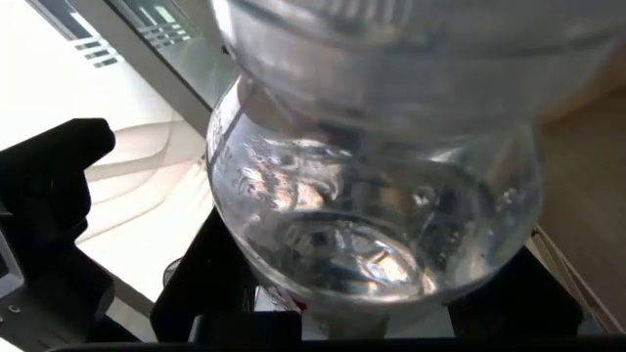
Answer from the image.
1. Depth estimate for the spot at (563, 242), please. Measure in metres. Reply in plain English.
The depth at the spot at (563, 242) is 0.502 m.
2. How far is the spot at (580, 157) away from the spot at (576, 211) (metres)? Reply in plain English.
The spot at (580, 157) and the spot at (576, 211) sit about 0.133 m from each other.
3. How much farther from the viewer is the spot at (613, 115) than the spot at (616, 170) (metres)? Reply in plain English.
The depth of the spot at (613, 115) exceeds that of the spot at (616, 170) by 0.083 m.
4. Judging by depth only, is the spot at (580, 157) nearer to the viewer than the spot at (620, 196)? Yes or no?
No.
5. How do the spot at (549, 124) and the spot at (576, 211) compare, which is closer to the camera? Reply in plain English.
Checking the spot at (549, 124) against the spot at (576, 211), the one with less depth is the spot at (576, 211).
6. Find the distance between the spot at (563, 242) and the spot at (616, 170). Measure in metres. Reply in plain English.
Between the spot at (563, 242) and the spot at (616, 170), the distance is 0.162 m.
7. Tell me the distance between the spot at (620, 196) and the spot at (549, 124). Measure in metres. Reply in plain English.
The 3D distance between the spot at (620, 196) and the spot at (549, 124) comes to 0.256 m.
